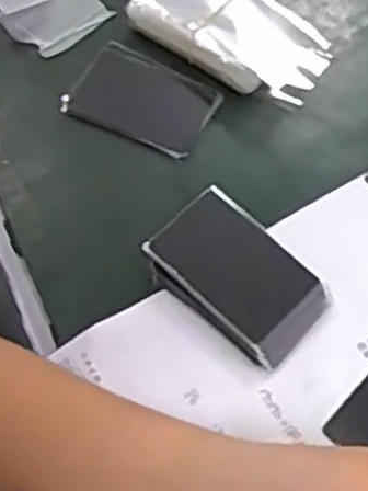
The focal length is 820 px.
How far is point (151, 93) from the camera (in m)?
0.53
